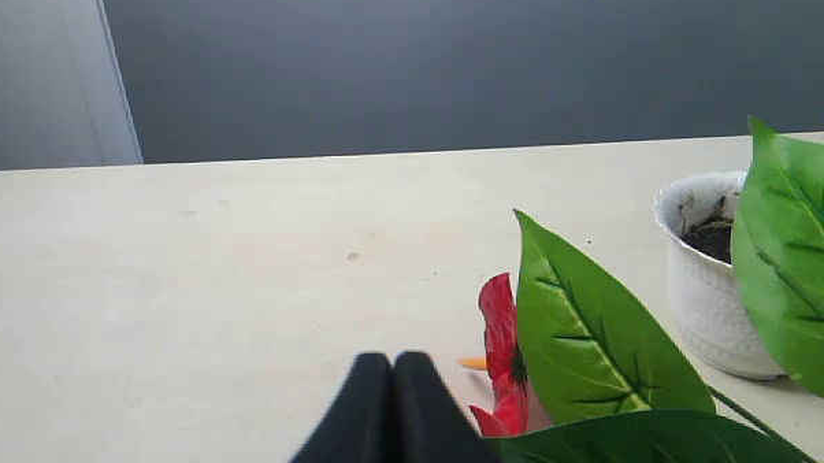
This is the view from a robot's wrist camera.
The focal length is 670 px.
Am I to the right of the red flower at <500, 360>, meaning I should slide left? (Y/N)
N
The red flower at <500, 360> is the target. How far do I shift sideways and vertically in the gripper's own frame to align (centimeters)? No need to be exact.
right 6, then down 12
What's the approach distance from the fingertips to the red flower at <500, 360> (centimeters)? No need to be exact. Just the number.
21
